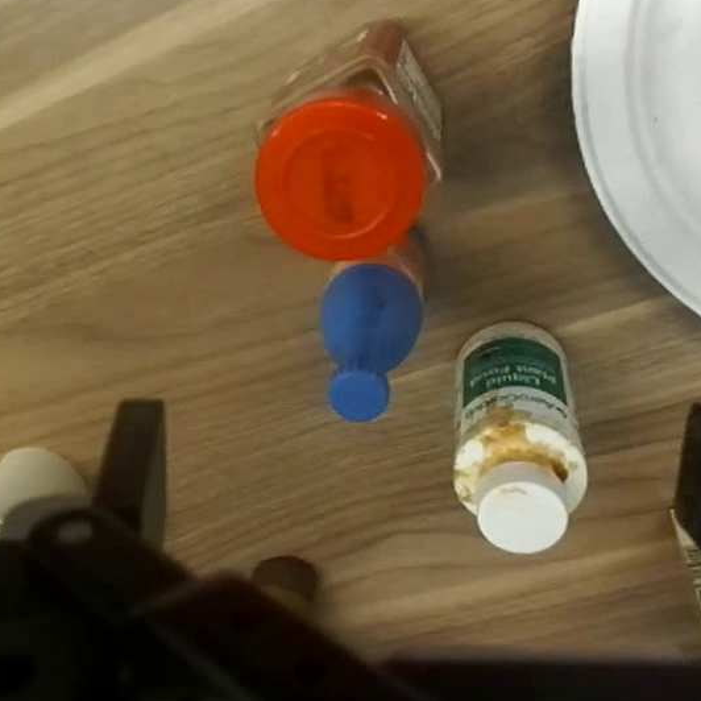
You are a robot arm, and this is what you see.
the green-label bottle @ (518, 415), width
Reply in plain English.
It measures about 3.9 centimeters.
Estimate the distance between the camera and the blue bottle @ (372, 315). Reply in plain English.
It's roughly 29.4 centimeters from the lens.
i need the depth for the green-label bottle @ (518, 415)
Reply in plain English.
Looks like 30.7 centimeters.
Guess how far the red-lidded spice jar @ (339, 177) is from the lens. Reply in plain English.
Depth: 24.7 centimeters.
